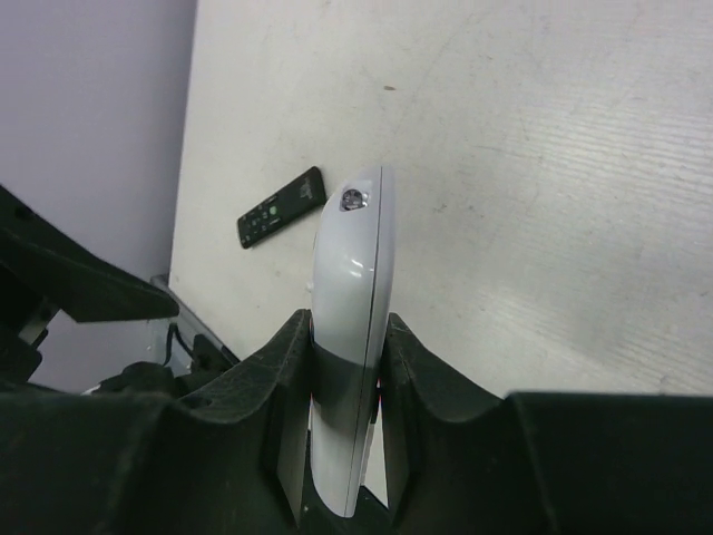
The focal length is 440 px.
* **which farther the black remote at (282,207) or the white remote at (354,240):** the black remote
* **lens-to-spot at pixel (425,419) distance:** 6.2 cm
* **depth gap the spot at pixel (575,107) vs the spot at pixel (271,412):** 18.9 cm
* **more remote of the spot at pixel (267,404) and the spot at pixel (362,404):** the spot at pixel (362,404)
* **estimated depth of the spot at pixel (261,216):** 48.3 cm
